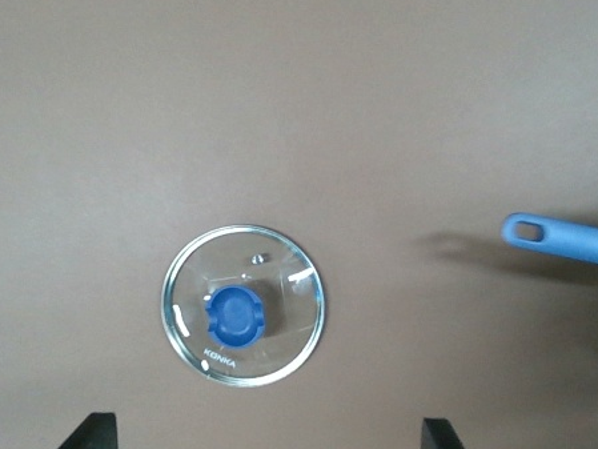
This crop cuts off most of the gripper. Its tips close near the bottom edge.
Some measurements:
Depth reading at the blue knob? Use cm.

49.9 centimeters

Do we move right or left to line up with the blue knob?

Left

